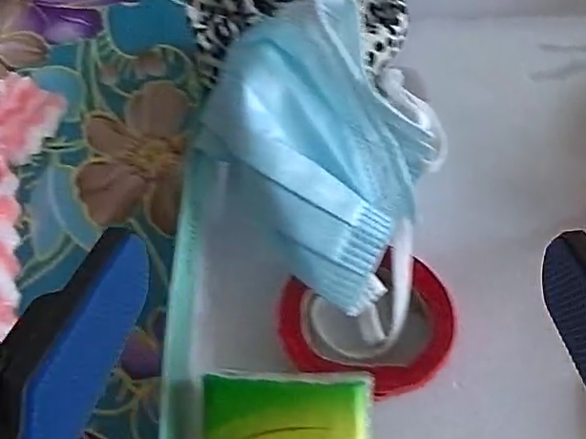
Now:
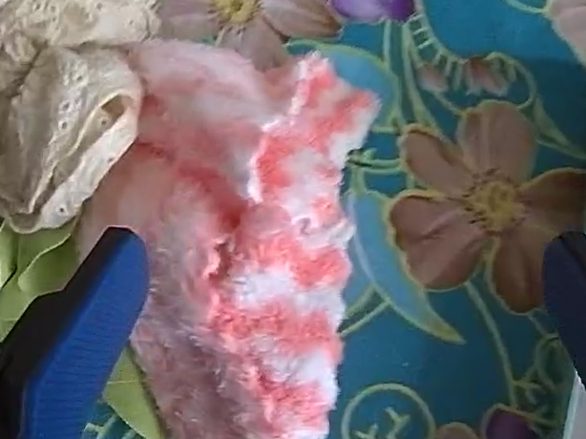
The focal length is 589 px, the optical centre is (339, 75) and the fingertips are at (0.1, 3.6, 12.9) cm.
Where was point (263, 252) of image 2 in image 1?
out of view
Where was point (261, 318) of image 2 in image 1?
out of view
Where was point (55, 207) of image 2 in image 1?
out of view
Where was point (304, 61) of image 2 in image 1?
[2, 80]
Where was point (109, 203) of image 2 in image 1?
out of view
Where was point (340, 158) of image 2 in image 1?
[35, 144]
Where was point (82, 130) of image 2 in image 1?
out of view
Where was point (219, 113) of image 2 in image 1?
out of view
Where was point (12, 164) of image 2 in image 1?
out of view
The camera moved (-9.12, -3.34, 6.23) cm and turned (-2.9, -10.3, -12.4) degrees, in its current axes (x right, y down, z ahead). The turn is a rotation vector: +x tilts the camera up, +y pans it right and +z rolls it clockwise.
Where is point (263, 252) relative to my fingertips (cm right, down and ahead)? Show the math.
Same point in image 1: out of view, so can't triangulate
Estimated depth ≈ 13.5 cm
Right of the camera ≈ -1.8 cm
Down from the camera ≈ 4.2 cm
From the fingertips = (right, down, depth) - fingertips = (-1.8, 4.2, 13.5) - (0.1, 3.6, 12.9) = (-1.9, 0.6, 0.6) cm
If I closed now, would that point be between the fingertips? yes
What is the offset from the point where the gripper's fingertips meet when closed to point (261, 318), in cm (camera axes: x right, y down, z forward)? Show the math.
Same point in image 1: out of view, so can't triangulate
Estimated depth ≈ 12.7 cm
Right of the camera ≈ -1.8 cm
Down from the camera ≈ 5.6 cm
From the fingertips = (right, down, depth) - fingertips = (-1.8, 5.6, 12.7) - (0.1, 3.6, 12.9) = (-1.9, 2.0, -0.2) cm
If I closed now, would that point be between the fingertips? no
